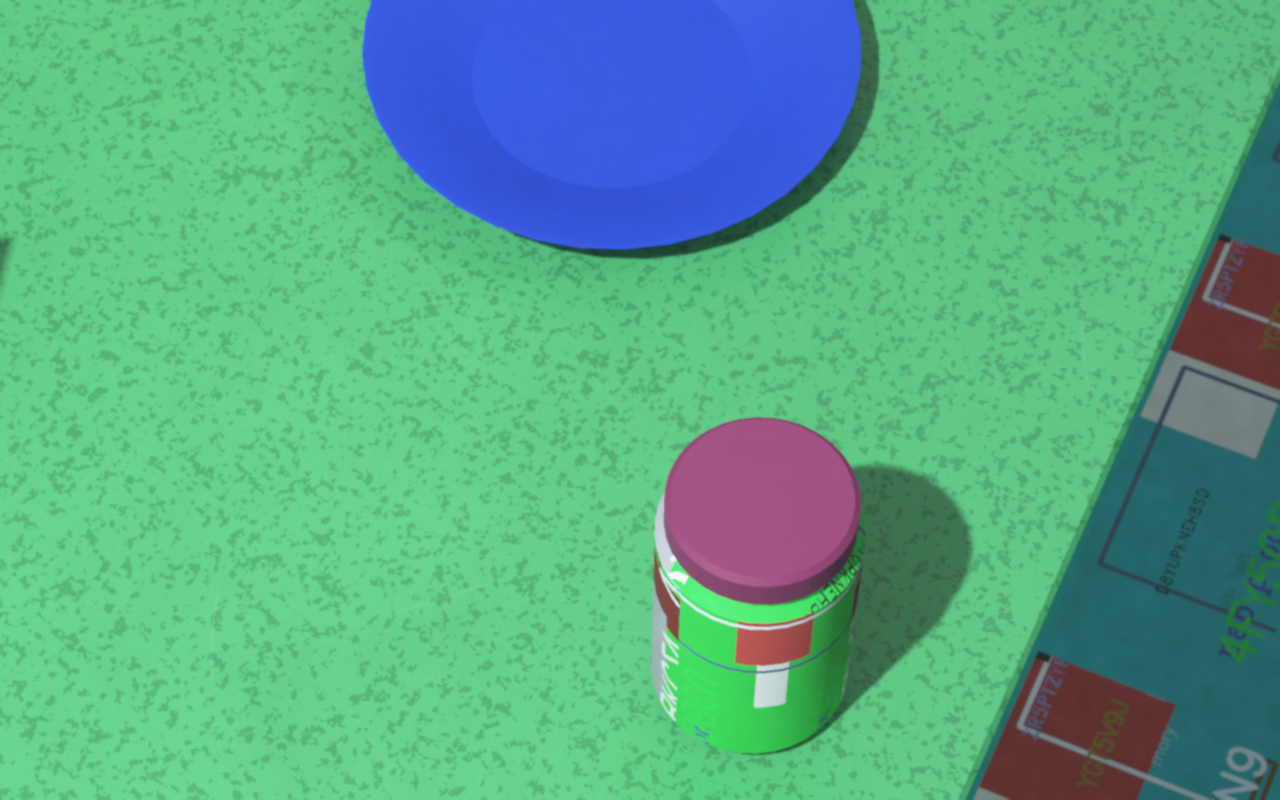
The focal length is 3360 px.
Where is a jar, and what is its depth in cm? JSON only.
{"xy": [756, 584], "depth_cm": 100.0}
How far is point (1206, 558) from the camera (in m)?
2.05
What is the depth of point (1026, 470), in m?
1.15
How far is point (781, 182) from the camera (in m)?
1.19
